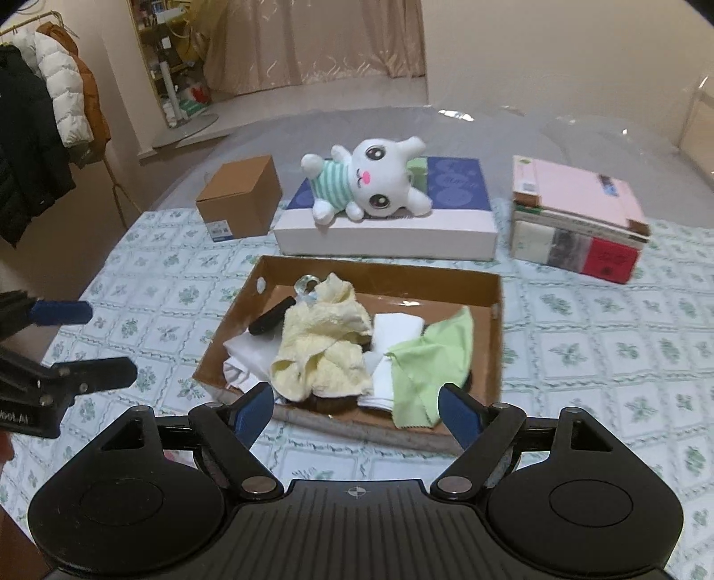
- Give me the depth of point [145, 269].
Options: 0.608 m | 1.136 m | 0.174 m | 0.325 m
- 0.608 m
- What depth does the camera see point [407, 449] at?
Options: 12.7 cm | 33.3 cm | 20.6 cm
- 33.3 cm
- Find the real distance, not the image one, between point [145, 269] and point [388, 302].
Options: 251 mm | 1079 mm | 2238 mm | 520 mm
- 520 mm
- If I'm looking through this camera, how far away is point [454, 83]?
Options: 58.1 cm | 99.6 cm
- 99.6 cm
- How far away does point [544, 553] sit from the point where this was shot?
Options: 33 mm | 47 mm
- 33 mm
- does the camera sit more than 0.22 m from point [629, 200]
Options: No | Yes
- Yes
